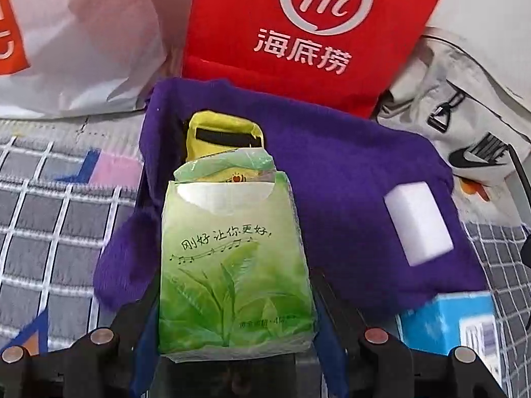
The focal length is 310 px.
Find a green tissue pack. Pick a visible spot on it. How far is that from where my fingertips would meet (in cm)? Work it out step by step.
Where the fingertips would meet: at (237, 278), depth ≈ 13.1 cm
Green tissue pack: at (230, 265), depth ≈ 10.2 cm
Ahead = object depth - fingertip depth = 10.2 - 13.1 = -2.9 cm
Right of the fingertips ≈ -0.2 cm
Down from the fingertips ≈ -1.2 cm
Straight-line distance = sqrt(ahead^2 + right^2 + down^2) = sqrt((-2.9)^2 + (-0.2)^2 + (-1.2)^2) = 3.1 cm
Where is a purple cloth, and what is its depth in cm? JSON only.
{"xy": [354, 168], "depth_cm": 32.8}
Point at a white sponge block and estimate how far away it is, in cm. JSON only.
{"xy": [419, 222], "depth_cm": 27.3}
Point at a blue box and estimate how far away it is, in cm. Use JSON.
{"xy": [447, 322], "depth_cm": 19.0}
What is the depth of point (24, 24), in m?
0.153
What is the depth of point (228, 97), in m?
0.296
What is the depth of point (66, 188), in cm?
23.4
